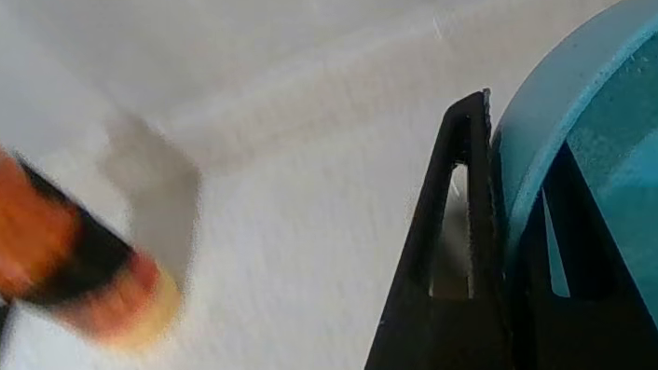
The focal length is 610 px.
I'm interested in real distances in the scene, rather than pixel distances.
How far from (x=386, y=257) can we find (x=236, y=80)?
0.174 meters

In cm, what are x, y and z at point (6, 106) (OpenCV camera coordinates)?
(-22.3, -5.7, 46.9)

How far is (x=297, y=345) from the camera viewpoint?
33.6 cm

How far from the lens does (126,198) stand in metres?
0.500

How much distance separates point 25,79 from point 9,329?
0.167 m

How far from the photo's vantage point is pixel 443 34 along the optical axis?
1.295 feet

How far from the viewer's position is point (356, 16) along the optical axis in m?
0.395

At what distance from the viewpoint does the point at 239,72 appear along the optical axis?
0.433 m

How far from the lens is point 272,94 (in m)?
0.439

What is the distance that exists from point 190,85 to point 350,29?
4.80 inches

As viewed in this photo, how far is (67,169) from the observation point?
506 mm

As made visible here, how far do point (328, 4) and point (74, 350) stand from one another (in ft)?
0.866

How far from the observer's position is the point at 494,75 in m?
0.404

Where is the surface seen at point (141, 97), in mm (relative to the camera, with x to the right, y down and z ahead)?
(-130, -63, 455)

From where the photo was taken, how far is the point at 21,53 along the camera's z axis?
0.435 meters

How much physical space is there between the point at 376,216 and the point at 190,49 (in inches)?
6.78

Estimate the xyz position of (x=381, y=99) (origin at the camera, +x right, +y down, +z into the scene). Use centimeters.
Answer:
(3.8, -6.0, 42.3)

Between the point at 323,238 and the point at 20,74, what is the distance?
24.1 cm
